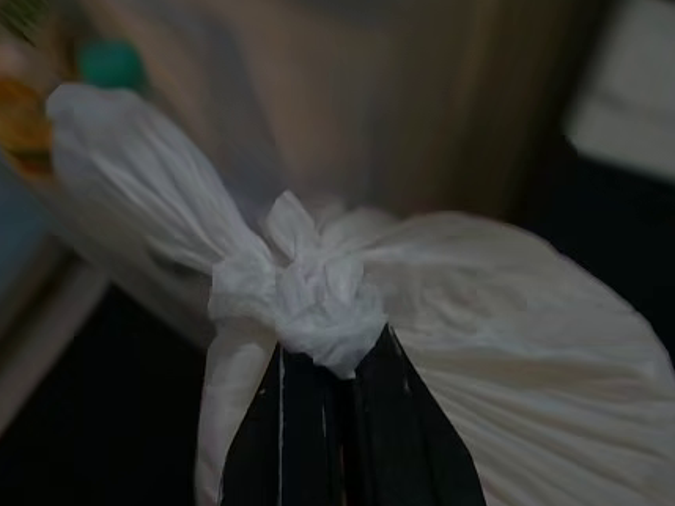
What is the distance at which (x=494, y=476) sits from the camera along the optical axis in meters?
0.12

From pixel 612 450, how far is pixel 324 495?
0.07 m

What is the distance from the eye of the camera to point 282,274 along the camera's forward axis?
10.5cm

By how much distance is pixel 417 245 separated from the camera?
5.12 inches

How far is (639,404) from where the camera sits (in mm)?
124

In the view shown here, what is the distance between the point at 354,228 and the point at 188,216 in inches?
1.28

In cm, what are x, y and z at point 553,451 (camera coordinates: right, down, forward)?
(3.8, 3.5, 12.1)

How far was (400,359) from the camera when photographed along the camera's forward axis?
0.284 feet

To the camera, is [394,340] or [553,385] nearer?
[394,340]

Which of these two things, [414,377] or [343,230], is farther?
[343,230]

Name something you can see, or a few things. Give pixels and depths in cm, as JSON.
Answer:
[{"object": "tied white plastic bag", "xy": [464, 366], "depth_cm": 12.4}]

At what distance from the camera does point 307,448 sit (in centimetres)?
7.6

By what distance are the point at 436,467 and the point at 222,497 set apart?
2.4 cm

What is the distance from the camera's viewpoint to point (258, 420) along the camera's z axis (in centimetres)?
7.9

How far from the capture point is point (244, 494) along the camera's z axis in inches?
2.83

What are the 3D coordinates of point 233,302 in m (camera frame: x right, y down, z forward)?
(-0.017, 0.008, 0.101)

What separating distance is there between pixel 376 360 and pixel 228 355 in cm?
3.2
